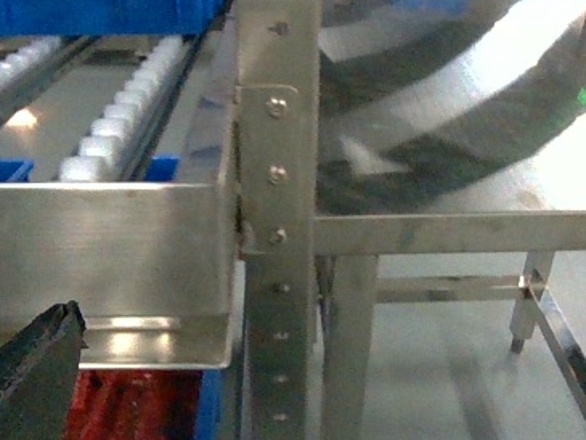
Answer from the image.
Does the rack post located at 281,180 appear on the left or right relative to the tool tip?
Left
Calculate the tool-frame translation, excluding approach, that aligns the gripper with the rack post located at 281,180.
11 millimetres left / 143 millimetres down
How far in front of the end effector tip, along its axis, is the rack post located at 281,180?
Around 284 millimetres
